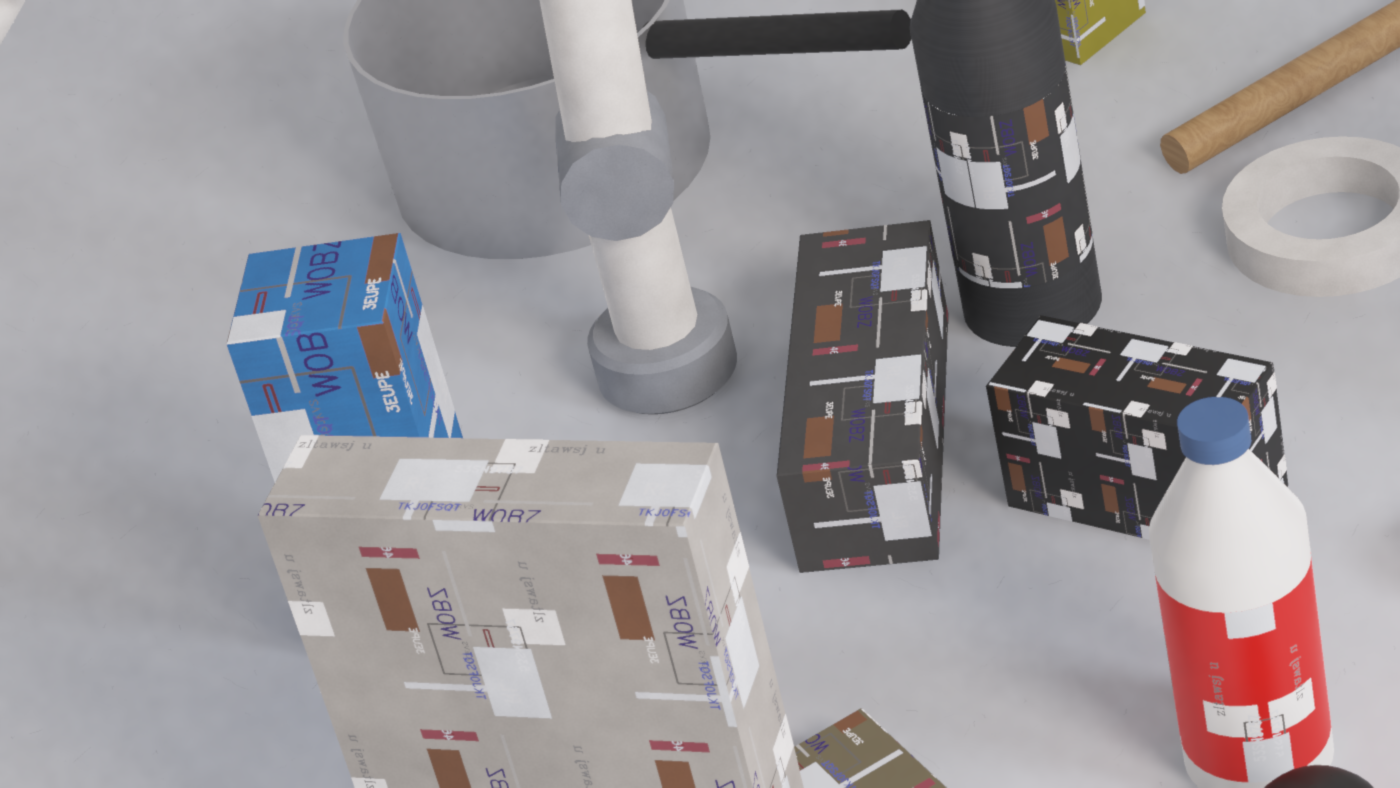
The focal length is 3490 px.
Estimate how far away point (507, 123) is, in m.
1.972
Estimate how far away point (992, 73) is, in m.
1.768
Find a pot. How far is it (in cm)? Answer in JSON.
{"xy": [506, 140], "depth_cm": 198.0}
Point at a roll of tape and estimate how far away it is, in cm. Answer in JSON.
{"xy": [1301, 180], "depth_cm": 192.3}
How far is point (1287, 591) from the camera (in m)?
1.507
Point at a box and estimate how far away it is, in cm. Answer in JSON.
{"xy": [865, 399], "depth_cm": 175.8}
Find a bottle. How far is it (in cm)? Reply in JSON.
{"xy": [1238, 609], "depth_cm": 150.4}
